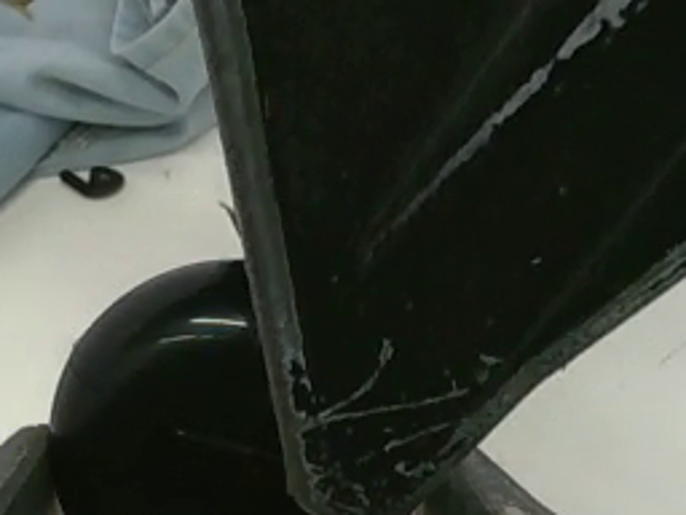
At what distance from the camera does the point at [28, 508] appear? Maybe 4.6 in.
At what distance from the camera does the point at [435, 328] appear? Maybe 4.0 in.
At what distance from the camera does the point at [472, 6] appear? Maybe 3.4 in.
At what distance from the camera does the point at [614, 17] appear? Maybe 3.4 in.
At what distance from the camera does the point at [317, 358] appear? Maybe 4.1 in.
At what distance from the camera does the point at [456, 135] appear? Maybe 3.6 in.
